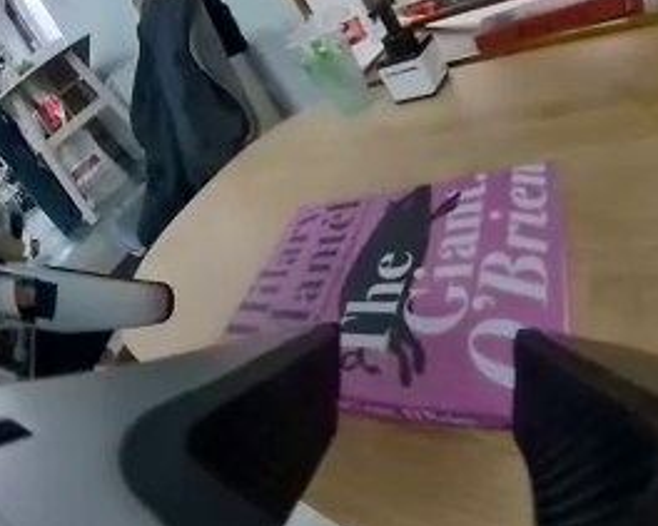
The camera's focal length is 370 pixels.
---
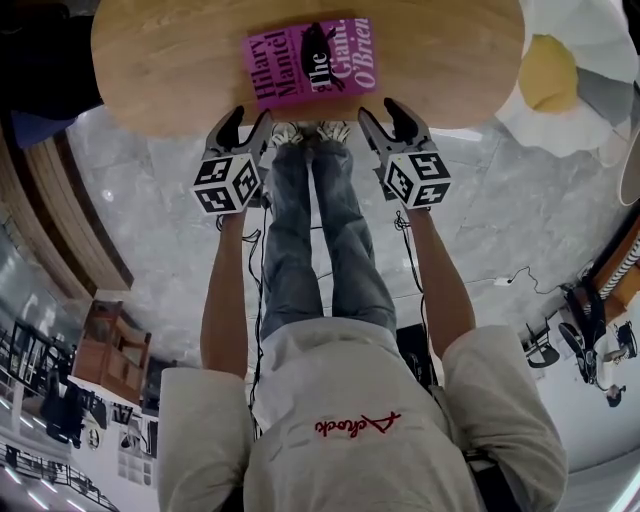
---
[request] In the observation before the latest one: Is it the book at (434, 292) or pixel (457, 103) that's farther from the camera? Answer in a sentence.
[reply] That's pixel (457, 103).
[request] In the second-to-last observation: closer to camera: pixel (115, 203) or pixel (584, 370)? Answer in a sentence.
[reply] Pretty sure it's pixel (584, 370).
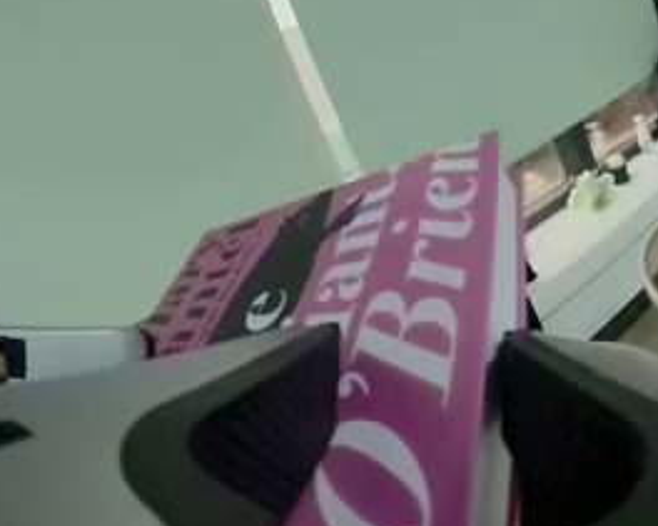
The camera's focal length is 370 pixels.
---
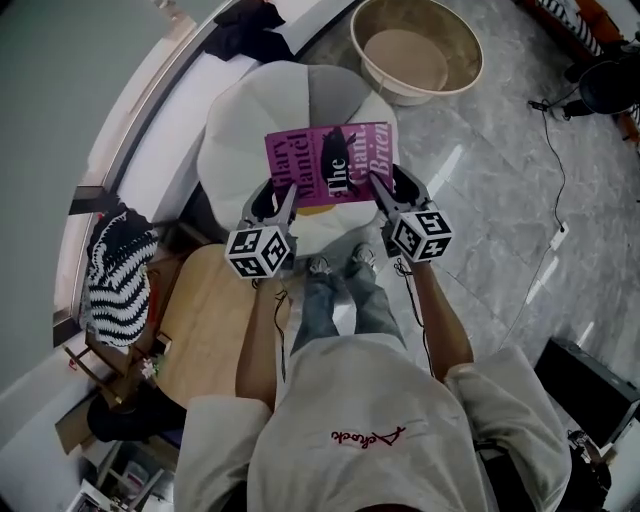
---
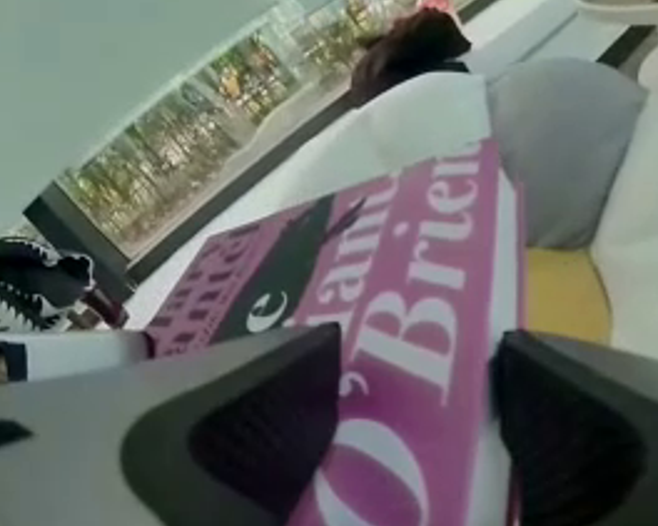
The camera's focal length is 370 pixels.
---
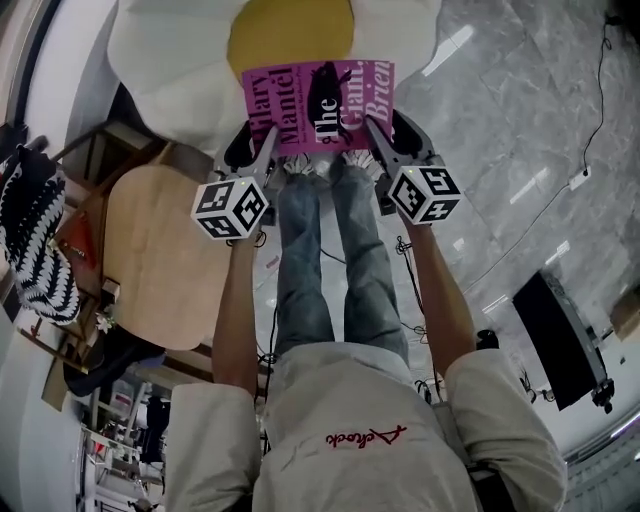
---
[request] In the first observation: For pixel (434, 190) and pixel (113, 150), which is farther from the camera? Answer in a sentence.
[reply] Pixel (113, 150) is the more distant one.
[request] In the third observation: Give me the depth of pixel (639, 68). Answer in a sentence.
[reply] Its depth is about 1.078 m.
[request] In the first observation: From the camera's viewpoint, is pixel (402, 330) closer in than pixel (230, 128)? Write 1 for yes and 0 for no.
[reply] 1
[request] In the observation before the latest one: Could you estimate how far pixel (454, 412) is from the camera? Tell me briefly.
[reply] 0.092 m from the camera.
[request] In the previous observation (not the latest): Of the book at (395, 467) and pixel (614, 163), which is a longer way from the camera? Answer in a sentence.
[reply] Pixel (614, 163) is the more distant one.
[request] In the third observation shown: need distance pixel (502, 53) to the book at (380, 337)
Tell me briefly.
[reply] About 1.165 m.
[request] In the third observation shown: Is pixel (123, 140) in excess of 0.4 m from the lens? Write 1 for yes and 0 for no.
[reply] 1
